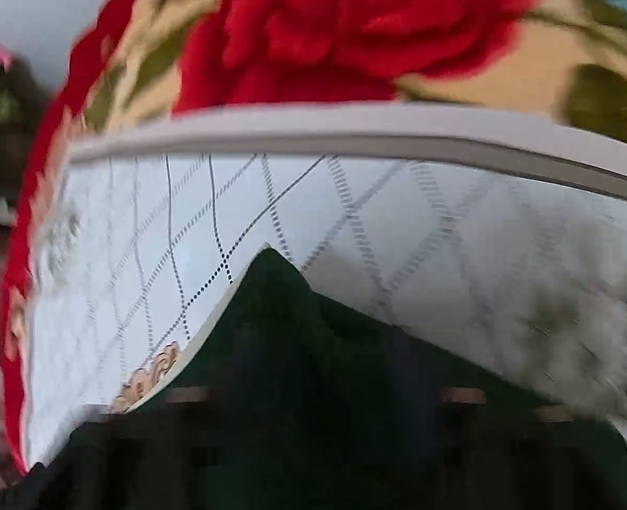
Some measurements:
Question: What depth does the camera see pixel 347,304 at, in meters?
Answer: Around 0.186 m.

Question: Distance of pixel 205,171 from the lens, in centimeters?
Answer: Around 25.7 cm.

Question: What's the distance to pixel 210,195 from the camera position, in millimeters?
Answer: Around 248 mm.

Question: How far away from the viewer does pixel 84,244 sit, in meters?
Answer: Around 0.320 m.

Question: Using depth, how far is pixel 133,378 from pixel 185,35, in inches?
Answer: Around 16.1 in.

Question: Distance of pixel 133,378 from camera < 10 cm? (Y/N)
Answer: N.

